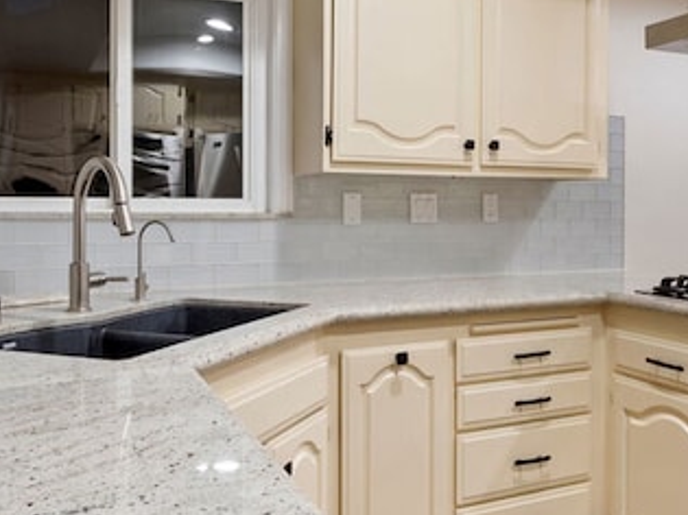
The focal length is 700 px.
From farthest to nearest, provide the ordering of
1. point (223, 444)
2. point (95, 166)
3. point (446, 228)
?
1. point (446, 228)
2. point (95, 166)
3. point (223, 444)

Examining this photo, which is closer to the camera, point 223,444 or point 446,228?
point 223,444

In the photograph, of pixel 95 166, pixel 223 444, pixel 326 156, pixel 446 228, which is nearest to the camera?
pixel 223 444

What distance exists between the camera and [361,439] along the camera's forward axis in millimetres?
1831

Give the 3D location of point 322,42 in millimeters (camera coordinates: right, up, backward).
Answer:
(-60, 633, -2048)

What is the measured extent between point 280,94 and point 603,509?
166 centimetres

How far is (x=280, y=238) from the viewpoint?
2.32 metres

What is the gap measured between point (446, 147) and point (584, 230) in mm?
842

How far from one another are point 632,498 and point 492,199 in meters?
1.12

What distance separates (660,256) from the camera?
9.08 ft

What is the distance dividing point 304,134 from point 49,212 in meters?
0.79

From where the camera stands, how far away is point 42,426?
0.81 m

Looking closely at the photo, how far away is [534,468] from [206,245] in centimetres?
121

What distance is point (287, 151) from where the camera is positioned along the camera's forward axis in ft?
7.56

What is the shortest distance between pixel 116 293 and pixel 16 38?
81 centimetres

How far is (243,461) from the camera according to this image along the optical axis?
2.25ft

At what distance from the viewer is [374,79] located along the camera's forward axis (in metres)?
2.08

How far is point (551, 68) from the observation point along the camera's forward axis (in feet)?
7.49

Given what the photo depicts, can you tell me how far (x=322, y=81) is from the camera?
2.05 m

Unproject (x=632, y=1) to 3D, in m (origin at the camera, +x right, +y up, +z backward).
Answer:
(1.15, 1.02, -2.70)

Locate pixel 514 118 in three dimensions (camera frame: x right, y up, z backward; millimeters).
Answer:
(560, 454, -2245)

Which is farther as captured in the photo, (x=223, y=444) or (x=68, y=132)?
(x=68, y=132)

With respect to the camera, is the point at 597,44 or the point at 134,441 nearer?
the point at 134,441
